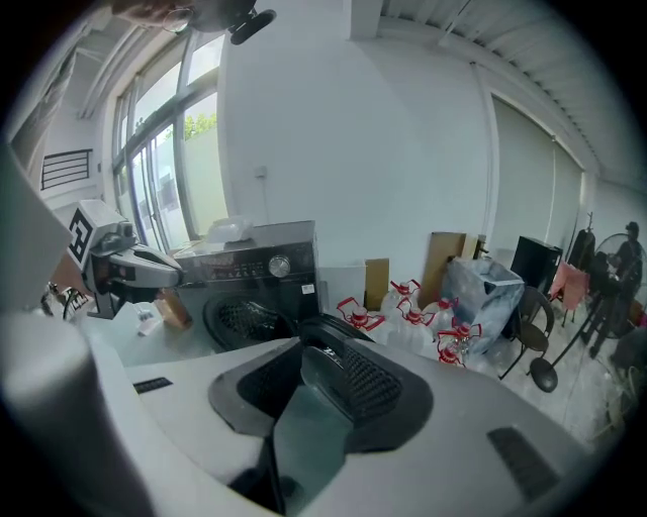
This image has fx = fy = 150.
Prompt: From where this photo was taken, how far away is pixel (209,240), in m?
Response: 0.497

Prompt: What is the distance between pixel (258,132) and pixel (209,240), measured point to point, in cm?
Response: 102.7

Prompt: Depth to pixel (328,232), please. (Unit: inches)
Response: 47.8

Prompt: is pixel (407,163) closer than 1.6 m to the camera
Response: yes

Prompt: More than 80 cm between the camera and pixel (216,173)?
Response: yes

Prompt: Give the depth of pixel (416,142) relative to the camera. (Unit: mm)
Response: 864

